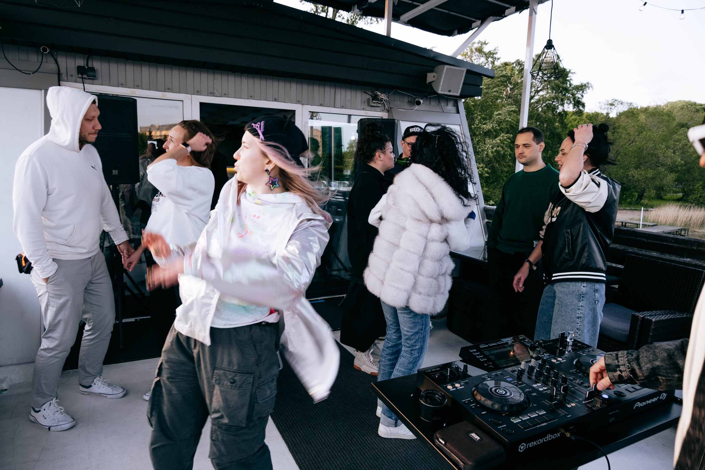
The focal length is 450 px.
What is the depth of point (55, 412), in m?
2.419
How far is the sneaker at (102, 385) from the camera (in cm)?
280.3
